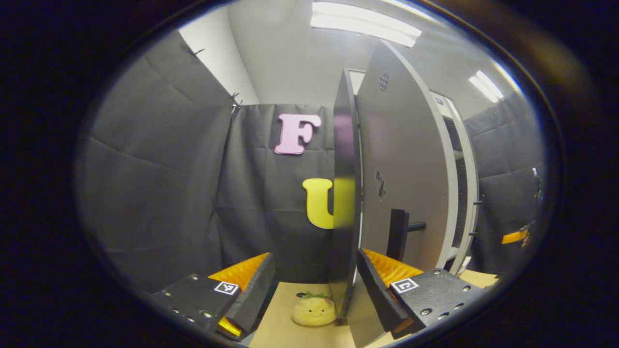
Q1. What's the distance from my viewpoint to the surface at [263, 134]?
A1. around 96.0 centimetres

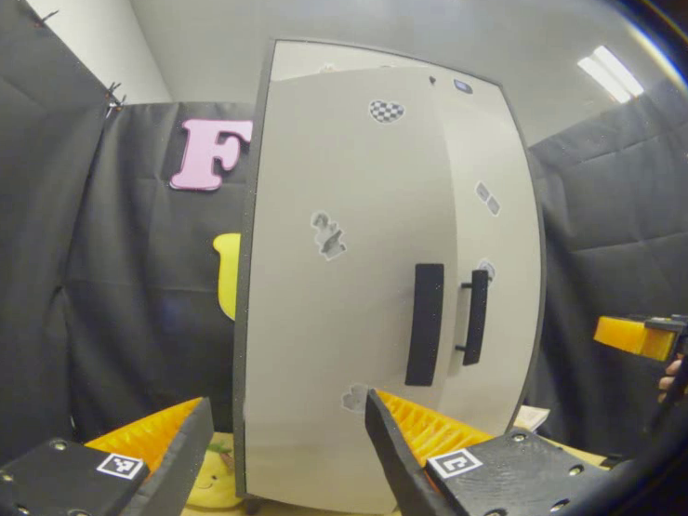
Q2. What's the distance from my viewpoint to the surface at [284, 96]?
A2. around 43.9 centimetres

